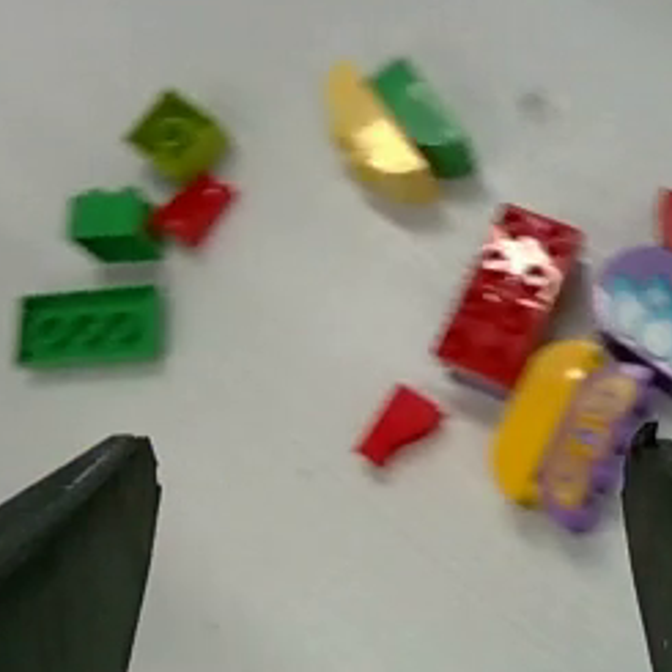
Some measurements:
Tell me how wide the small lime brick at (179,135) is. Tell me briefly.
For the small lime brick at (179,135), the width is 1.4 inches.

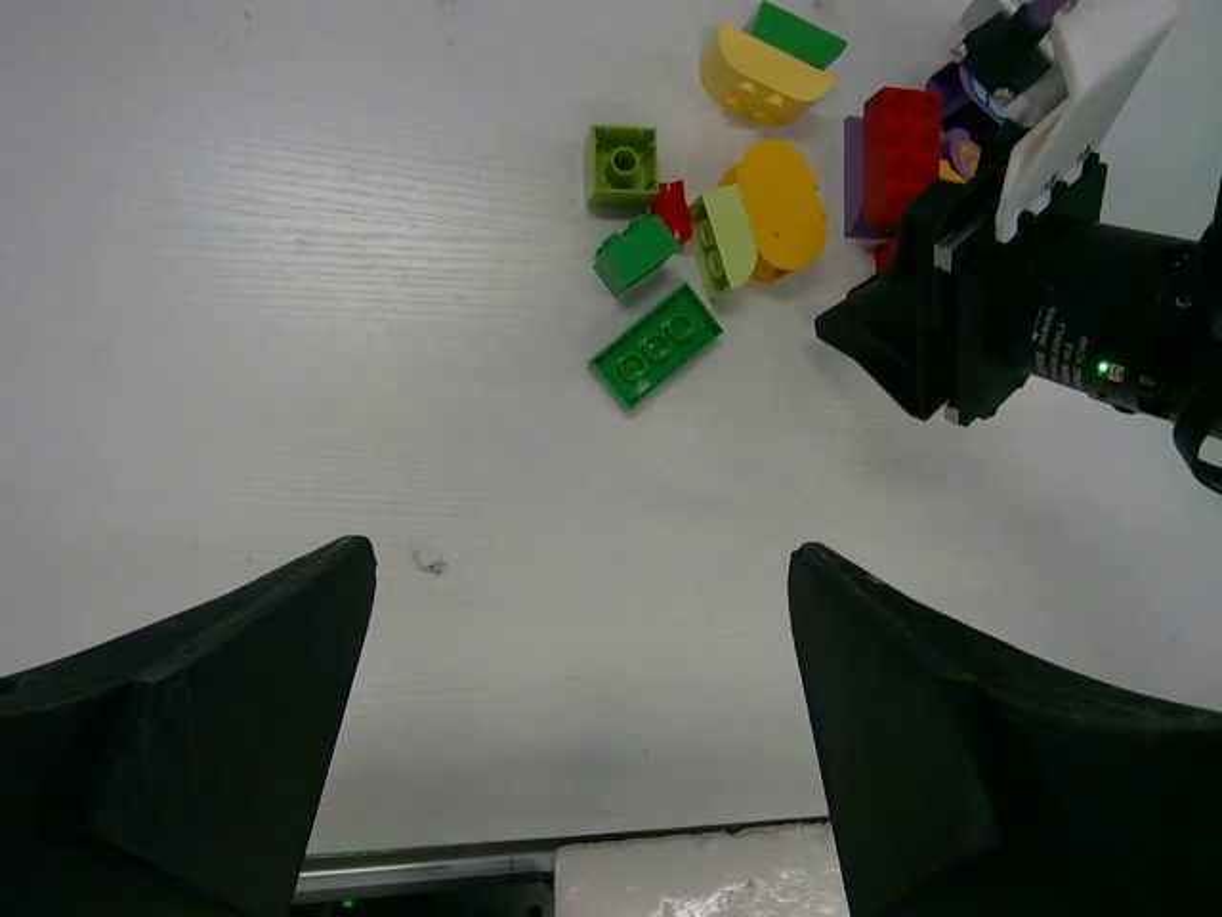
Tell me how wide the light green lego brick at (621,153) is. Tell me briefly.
For the light green lego brick at (621,153), the width is 1.4 inches.

